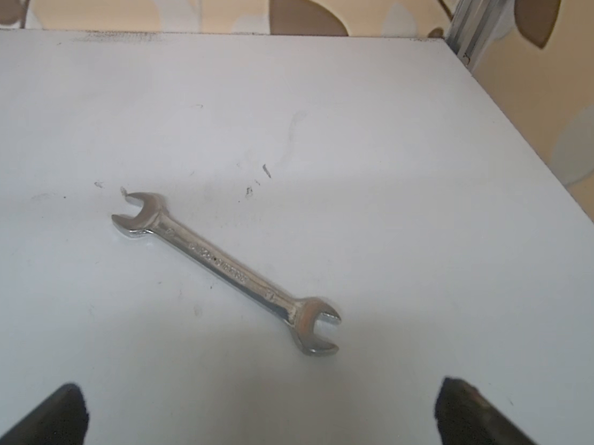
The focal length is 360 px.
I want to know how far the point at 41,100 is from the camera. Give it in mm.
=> It's about 277 mm away.
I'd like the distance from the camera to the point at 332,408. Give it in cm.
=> 17.8 cm, roughly.
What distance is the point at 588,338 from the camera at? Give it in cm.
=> Roughly 22.5 cm from the viewpoint.
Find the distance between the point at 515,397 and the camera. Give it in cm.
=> Looks like 19.7 cm.
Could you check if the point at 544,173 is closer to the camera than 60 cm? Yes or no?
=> Yes.
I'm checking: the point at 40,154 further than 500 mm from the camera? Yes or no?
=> No.
